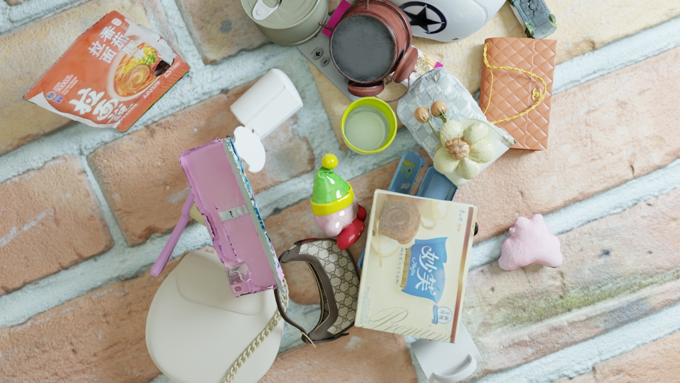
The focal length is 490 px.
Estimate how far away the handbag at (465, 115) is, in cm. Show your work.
Opposite edges: (411, 85), (487, 167)
Real span: about 16.8 cm
Apparent span = sqrt((487 - 411)^2 + (167 - 85)^2) = 112 px
Distance from the camera = focal length * real span / apparent span = 490 * 16.8 / 112 = 73.5 cm
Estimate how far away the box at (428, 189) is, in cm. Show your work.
Opposite edges: (411, 151), (359, 270)
Real span: about 21.1 cm
Apparent span = sqrt((411 - 359)^2 + (270 - 151)^2) = 130 px
Distance from the camera = focal length * real span / apparent span = 490 * 21.1 / 130 = 79.5 cm
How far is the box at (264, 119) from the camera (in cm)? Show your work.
Opposite edges: (288, 77), (238, 155)
Real span: about 14.3 cm
Apparent span = sqrt((288 - 238)^2 + (155 - 77)^2) = 93 px
Distance from the camera = focal length * real span / apparent span = 490 * 14.3 / 93 = 75.3 cm
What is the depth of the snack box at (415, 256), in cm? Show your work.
Opposite edges: (426, 197), (403, 334)
Real span: about 20.9 cm
Apparent span = sqrt((426 - 403)^2 + (334 - 197)^2) = 139 px
Distance from the camera = focal length * real span / apparent span = 490 * 20.9 / 139 = 73.7 cm
